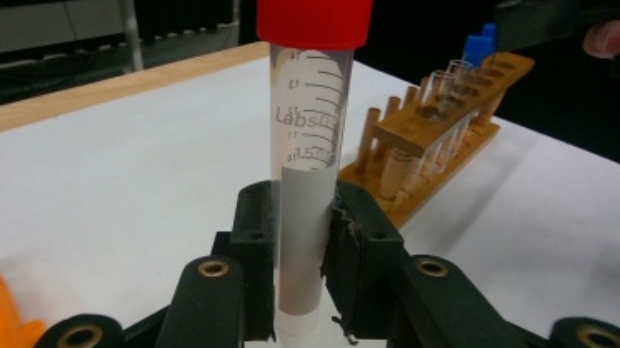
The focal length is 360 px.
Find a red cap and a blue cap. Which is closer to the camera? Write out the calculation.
Red cap: pixel (299, 24), depth ≈ 5.9 cm
Blue cap: pixel (479, 49), depth ≈ 26.2 cm
Compare the depths: 5.9 < 26.2
Answer: red cap
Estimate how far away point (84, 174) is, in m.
0.301
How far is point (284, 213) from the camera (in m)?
0.081
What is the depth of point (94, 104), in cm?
42.7
